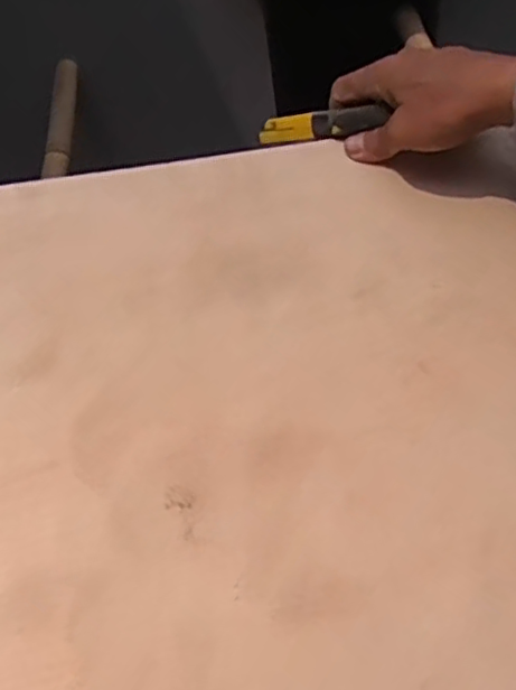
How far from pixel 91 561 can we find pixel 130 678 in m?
0.064

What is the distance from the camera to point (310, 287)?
481 millimetres

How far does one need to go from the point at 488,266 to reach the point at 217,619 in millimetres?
286

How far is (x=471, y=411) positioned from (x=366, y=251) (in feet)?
0.420

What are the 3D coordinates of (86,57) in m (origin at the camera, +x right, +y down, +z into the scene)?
(-0.460, -0.772, 1.866)

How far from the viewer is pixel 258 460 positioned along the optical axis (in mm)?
442

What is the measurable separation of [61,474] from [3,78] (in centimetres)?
172.5

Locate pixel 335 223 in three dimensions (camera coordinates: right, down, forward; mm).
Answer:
(54, -85, 489)

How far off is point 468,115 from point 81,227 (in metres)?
0.254

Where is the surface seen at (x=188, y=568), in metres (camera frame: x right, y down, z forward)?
(-0.039, 0.127, 0.423)

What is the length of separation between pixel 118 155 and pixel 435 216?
1.760 meters

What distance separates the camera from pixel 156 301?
1.500 feet

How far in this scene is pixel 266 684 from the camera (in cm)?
40.8

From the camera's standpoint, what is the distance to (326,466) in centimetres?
44.7

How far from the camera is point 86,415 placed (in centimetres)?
43.9

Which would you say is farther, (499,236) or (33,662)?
(499,236)

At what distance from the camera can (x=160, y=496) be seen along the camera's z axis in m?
0.432

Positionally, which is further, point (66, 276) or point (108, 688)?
point (66, 276)

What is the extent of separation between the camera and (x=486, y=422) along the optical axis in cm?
46.5

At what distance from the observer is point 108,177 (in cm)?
46.8

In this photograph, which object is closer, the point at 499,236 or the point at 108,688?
the point at 108,688
